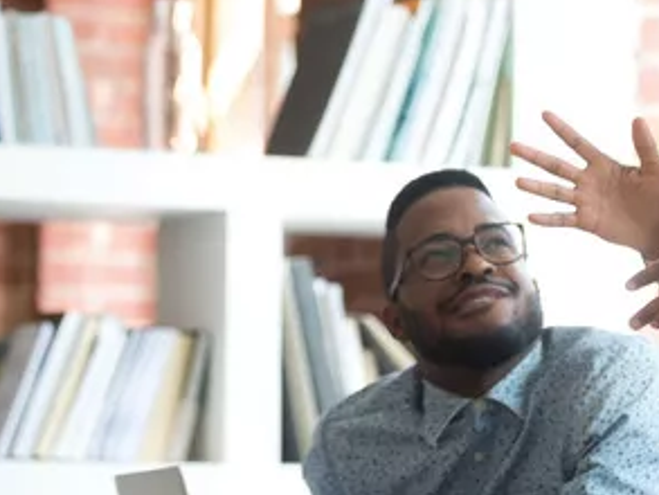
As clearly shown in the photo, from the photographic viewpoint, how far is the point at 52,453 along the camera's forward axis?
3.93 meters

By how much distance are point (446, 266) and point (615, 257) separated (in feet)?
3.52

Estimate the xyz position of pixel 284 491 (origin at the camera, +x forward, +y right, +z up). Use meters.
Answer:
(3.94, -0.07, -0.39)

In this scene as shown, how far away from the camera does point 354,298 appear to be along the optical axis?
202 inches

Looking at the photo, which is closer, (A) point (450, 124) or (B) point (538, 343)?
(B) point (538, 343)

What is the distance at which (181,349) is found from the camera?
400 cm

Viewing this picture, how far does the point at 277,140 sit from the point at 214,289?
318 mm

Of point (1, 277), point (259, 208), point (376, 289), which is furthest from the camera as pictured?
point (1, 277)

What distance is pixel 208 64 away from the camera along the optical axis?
680 cm

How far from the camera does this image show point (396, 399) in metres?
3.10

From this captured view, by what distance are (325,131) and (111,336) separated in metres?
0.49

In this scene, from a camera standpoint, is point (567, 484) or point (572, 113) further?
point (572, 113)

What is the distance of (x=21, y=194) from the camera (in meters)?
3.87

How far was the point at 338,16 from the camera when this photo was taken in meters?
4.15

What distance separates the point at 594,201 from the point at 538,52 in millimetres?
1819

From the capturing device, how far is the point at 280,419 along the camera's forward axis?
3994 mm

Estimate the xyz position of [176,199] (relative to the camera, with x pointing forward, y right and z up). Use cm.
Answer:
(396, -25, 8)

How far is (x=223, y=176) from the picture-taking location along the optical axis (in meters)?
3.98

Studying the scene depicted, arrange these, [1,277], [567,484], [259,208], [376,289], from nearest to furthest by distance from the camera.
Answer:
[567,484], [259,208], [376,289], [1,277]

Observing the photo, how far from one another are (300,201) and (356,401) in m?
0.87

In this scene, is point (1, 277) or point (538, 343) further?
point (1, 277)

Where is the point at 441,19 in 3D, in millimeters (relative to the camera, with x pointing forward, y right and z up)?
(4070, 188, 384)

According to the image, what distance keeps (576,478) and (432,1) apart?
147 cm
